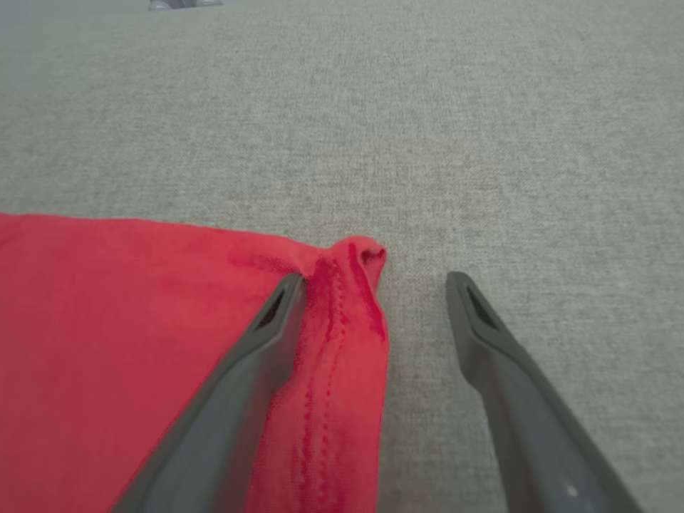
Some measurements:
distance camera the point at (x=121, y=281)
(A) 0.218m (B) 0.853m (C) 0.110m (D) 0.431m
C
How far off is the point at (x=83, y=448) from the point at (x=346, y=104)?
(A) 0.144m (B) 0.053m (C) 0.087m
A
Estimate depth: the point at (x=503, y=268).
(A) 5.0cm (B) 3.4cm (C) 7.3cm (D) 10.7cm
D
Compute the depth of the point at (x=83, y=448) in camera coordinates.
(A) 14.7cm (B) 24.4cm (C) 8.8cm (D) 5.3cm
C
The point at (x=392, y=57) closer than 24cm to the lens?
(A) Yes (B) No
A
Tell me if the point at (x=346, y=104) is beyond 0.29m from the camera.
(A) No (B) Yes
A
